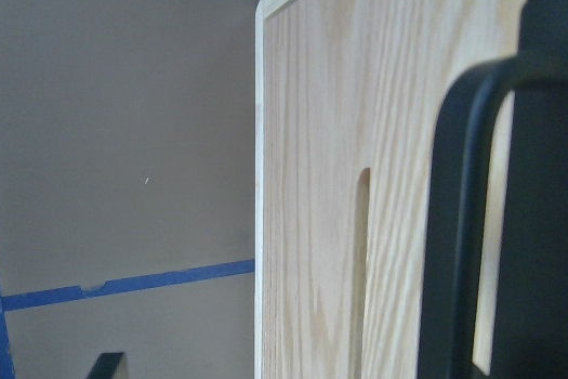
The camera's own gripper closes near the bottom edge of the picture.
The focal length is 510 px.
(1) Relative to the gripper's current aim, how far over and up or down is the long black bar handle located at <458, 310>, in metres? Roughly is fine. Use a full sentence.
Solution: Before approaching the long black bar handle located at <458, 310>, the arm must first move 0.04 m to the right and 0.03 m up.
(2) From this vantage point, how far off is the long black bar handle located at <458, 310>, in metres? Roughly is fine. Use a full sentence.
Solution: Seen from the camera, the long black bar handle located at <458, 310> lies at a depth of 0.12 m.
